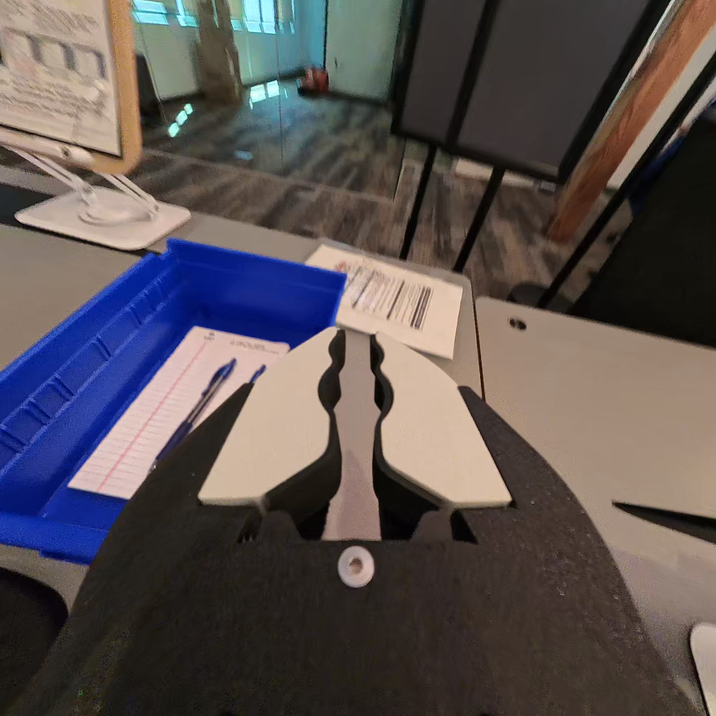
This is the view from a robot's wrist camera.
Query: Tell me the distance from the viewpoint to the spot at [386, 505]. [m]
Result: 0.075 metres
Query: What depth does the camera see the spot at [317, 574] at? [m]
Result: 0.047 metres
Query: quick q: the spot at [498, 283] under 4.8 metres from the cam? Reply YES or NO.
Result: YES
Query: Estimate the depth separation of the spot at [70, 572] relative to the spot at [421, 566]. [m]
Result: 0.173 metres
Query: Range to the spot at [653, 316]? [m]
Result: 0.716 metres
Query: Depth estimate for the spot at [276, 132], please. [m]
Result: 3.683 metres
